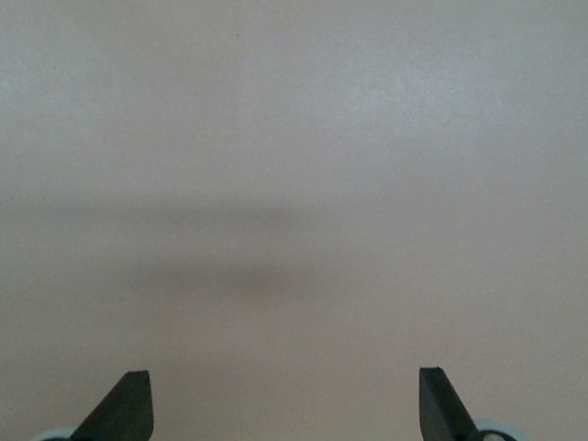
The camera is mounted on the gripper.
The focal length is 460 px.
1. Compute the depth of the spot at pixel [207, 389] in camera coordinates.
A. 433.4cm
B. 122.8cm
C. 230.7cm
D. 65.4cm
D. 65.4cm
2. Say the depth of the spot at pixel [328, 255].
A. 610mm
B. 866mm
A. 610mm
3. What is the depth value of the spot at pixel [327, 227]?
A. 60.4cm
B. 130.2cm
A. 60.4cm
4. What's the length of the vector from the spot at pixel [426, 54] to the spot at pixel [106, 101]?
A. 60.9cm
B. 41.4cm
B. 41.4cm
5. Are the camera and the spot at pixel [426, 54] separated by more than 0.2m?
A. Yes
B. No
A. Yes
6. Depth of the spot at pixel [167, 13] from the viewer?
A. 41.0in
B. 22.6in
B. 22.6in
